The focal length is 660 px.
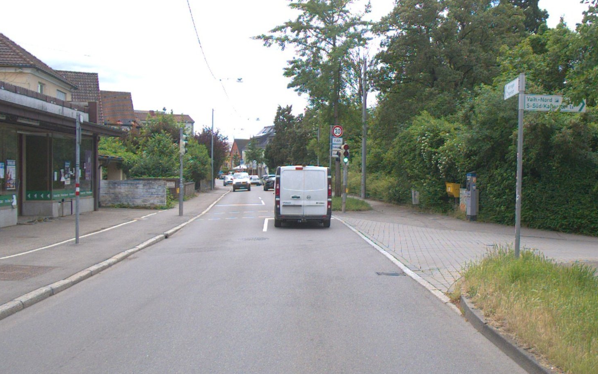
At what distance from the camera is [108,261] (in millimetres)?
13415

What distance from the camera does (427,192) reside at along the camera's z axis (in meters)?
29.7

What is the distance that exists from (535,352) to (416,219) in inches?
843

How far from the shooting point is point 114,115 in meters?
74.2

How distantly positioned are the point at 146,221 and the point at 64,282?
13.6 meters

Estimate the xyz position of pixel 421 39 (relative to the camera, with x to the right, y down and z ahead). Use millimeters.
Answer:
(6291, -7213, 33690)

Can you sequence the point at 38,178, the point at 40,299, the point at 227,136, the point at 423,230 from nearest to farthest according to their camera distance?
1. the point at 40,299
2. the point at 423,230
3. the point at 38,178
4. the point at 227,136

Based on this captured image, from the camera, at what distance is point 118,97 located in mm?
76267

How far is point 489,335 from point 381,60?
31.3 metres

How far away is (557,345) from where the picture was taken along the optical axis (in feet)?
18.3

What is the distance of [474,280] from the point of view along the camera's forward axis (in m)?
8.94

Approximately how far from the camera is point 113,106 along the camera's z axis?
247 feet

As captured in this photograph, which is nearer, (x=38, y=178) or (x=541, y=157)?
(x=541, y=157)

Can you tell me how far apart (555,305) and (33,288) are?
751 centimetres

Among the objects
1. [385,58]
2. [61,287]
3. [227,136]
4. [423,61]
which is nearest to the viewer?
[61,287]

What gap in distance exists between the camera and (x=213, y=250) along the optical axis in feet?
51.2

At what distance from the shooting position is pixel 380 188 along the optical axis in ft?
135

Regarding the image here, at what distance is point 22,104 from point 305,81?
18007mm

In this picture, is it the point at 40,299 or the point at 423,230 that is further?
the point at 423,230

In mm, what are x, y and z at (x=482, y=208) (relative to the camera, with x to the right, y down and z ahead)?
(7568, 841, 26982)

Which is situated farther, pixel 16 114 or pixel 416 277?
pixel 16 114

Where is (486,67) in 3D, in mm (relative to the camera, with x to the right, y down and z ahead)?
(9857, -6017, 34349)

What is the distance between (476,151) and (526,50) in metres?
4.75
